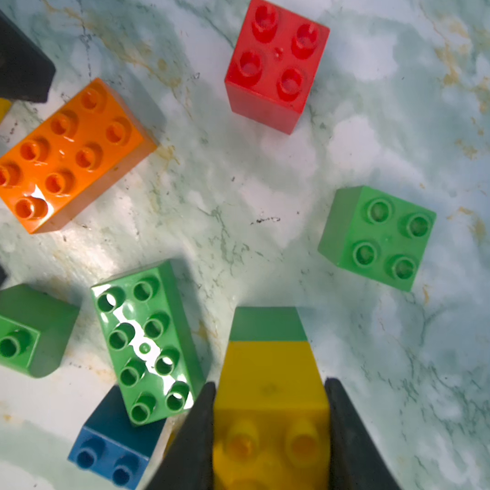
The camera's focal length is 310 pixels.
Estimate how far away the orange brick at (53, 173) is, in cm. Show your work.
True size ≈ 6.2 cm
Opposite edges: (10, 210), (128, 111)
Size in the image = √((128 - 10)² + (210 - 111)²) = 154 px
Depth = focal length × true size / size in the image = 310 × 6.2 / 154 = 12.5 cm
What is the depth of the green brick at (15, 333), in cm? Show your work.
True size ≈ 3.5 cm
Opposite edges: (3, 365), (33, 289)
Size in the image = √((33 - 3)² + (365 - 289)²) = 82 px
Depth = focal length × true size / size in the image = 310 × 3.5 / 82 = 13.2 cm
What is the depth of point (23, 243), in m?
0.152
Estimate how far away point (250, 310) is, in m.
0.153
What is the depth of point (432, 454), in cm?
16.7
